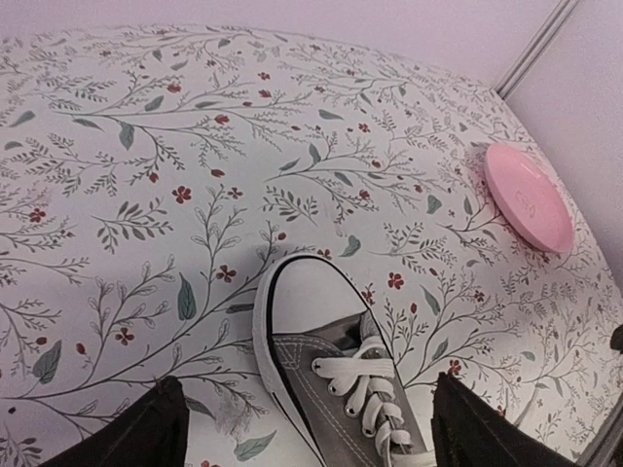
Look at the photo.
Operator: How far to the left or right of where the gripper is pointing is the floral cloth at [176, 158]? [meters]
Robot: 0.120 m to the left
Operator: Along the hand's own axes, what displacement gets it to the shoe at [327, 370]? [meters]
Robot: 0.010 m to the right; 0.056 m down; 0.059 m forward
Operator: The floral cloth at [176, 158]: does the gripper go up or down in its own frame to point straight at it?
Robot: Up
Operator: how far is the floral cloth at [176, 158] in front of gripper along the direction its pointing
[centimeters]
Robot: Around 21.6 cm
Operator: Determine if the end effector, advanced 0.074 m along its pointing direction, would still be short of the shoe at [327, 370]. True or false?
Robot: False
